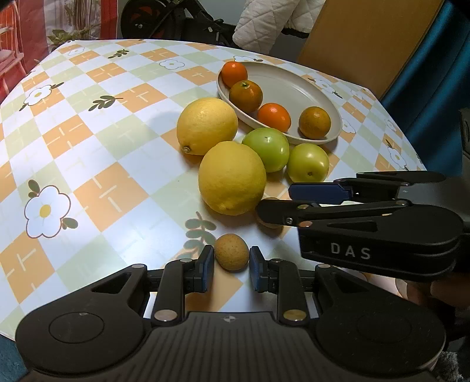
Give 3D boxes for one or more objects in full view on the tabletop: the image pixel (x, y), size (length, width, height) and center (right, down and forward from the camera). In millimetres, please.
- yellow lemon: [232, 177], [52, 47, 53], [-5, -2, 179] mm

